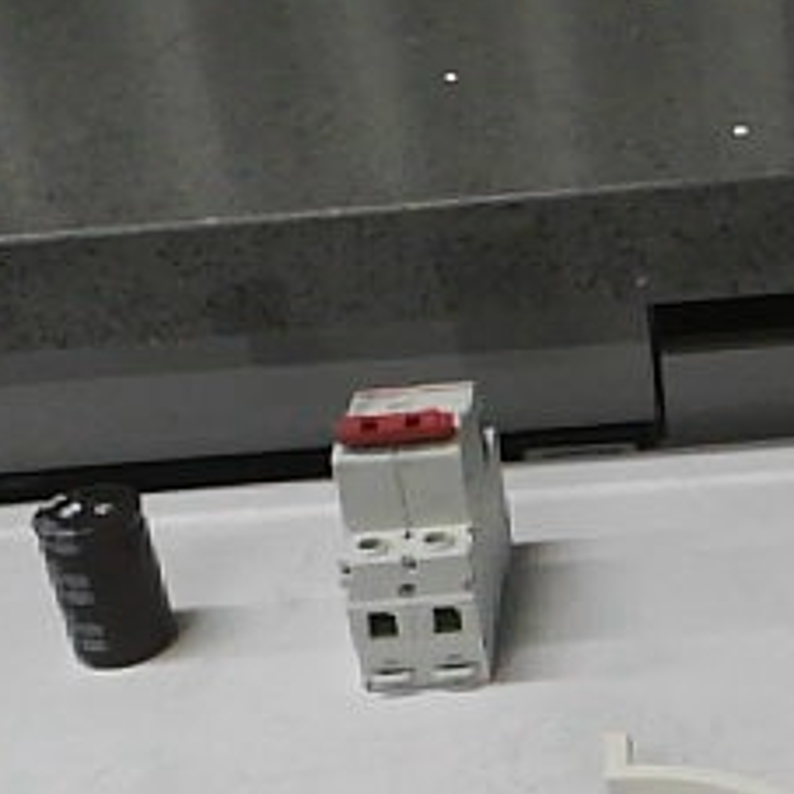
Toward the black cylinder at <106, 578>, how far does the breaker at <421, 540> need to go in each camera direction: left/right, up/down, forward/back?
left: 9.2 centimeters, down: 1.1 centimeters, forward: 2.9 centimeters
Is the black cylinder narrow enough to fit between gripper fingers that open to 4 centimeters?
yep
